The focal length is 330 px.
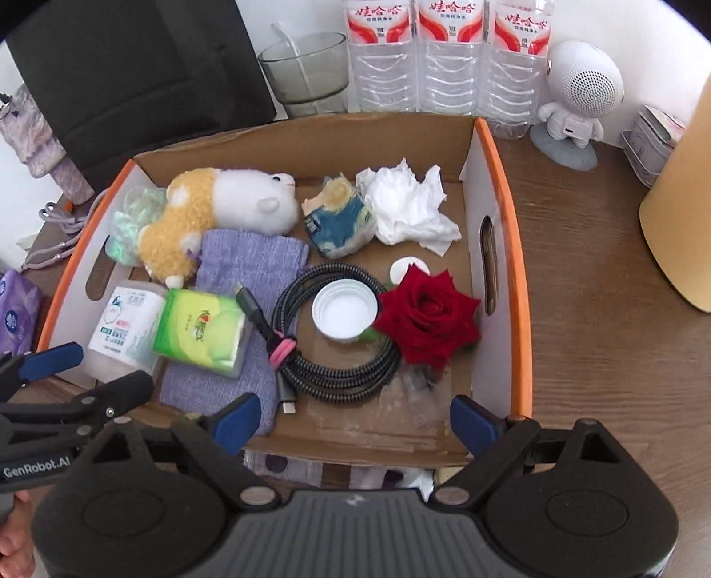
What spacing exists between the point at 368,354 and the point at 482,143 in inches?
6.45

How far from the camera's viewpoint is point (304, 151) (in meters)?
0.24

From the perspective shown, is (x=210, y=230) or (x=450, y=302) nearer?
(x=450, y=302)

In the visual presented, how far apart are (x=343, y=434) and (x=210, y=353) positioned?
9.7cm

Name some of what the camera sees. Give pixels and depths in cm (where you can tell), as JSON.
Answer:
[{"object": "white lid", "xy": [345, 311], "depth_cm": 20.7}, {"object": "white robot speaker", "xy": [578, 89], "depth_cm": 19.0}, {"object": "glass", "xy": [307, 71]}, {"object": "purple cloth pouch", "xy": [249, 258], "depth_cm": 22.9}, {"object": "coiled braided cable", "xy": [347, 383]}]

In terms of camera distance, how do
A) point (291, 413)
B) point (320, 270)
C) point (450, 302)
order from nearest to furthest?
point (450, 302) < point (291, 413) < point (320, 270)

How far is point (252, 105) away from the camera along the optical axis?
290 mm

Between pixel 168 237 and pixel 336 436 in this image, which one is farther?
pixel 168 237

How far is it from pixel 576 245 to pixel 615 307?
6.2 centimetres

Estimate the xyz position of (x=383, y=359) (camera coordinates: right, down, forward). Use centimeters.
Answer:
(1.6, 2.4, 19.5)

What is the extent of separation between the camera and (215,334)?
0.657 feet

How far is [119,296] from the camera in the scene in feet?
0.69

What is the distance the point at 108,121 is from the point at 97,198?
3.67 inches

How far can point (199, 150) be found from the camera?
0.24m

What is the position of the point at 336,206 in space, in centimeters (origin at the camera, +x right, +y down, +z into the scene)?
(-1.5, -8.4, 23.5)

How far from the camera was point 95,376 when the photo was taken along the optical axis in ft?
0.62

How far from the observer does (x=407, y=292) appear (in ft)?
0.60

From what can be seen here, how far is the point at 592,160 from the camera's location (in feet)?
0.85
